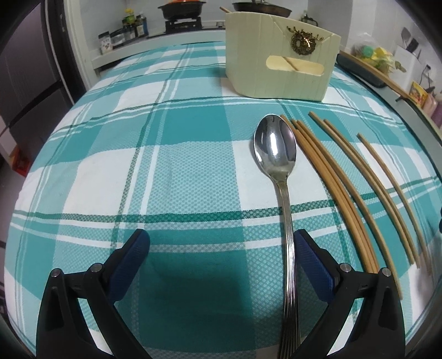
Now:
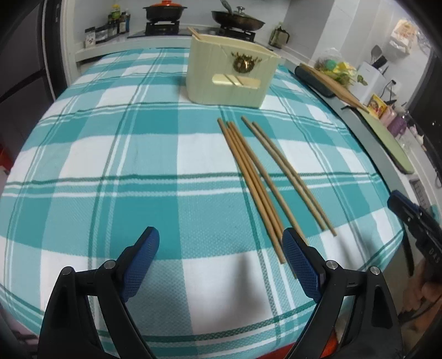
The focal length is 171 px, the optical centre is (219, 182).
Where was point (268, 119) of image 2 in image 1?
[338, 116]
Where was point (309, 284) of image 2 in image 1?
on the gripper
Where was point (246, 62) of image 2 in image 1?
[307, 40]
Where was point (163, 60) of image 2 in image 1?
[192, 54]
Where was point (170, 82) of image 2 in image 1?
[205, 74]
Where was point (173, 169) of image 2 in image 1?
[232, 199]
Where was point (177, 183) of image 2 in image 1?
[243, 227]
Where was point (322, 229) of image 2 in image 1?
[410, 262]
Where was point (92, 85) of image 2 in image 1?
[110, 88]
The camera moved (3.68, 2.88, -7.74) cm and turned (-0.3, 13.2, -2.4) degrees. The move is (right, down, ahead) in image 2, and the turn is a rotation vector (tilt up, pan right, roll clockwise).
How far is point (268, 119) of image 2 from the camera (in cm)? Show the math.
Same point in image 1: (338, 116)
Lens distortion: too large to triangulate
Depth by eye ≈ 31.4 cm
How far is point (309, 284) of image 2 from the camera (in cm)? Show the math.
Same point in image 1: it moves with the camera, so can't triangulate
Depth by eye ≈ 6.6 cm
